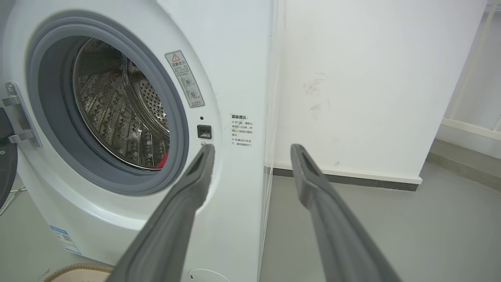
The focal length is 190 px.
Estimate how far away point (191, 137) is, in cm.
31.9
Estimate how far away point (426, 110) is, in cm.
74.0
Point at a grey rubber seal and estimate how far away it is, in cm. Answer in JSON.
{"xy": [70, 26], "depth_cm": 27.5}
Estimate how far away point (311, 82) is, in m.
0.794
